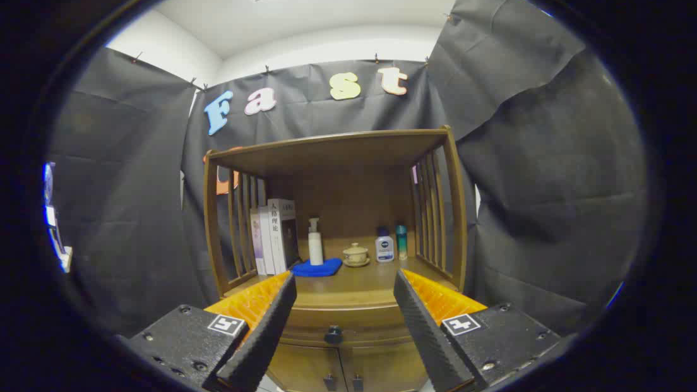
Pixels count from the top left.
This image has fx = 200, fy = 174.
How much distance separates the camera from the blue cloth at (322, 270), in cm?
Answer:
55.0 cm
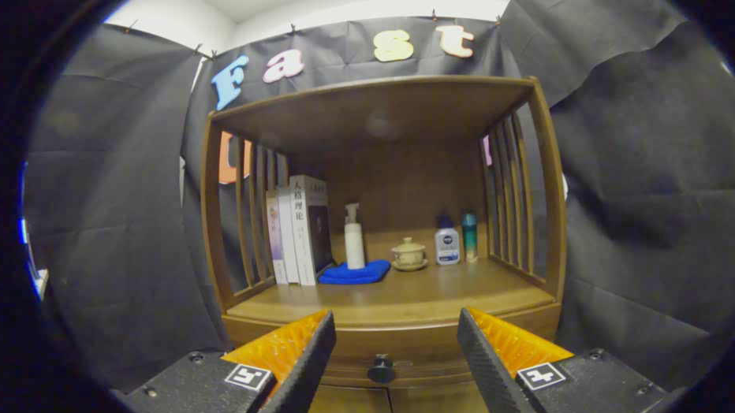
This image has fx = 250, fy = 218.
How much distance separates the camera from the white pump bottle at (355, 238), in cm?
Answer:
60.7 cm
